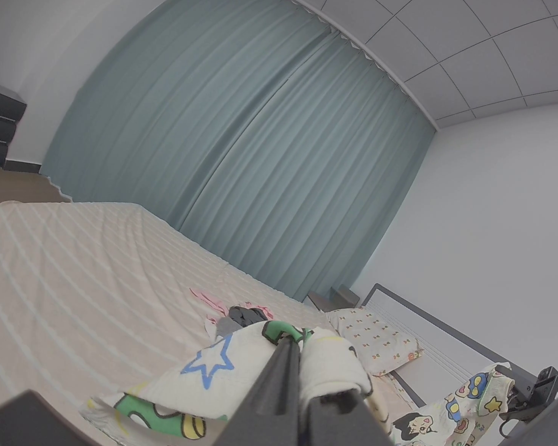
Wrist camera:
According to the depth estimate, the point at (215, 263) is 1.2 m from the camera.
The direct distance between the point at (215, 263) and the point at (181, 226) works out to 0.6 m.
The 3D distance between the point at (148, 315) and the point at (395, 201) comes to 2.2 m.
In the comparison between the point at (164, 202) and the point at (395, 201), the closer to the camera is the point at (164, 202).
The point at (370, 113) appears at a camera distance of 1.7 m.
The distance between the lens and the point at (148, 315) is 0.5 m.
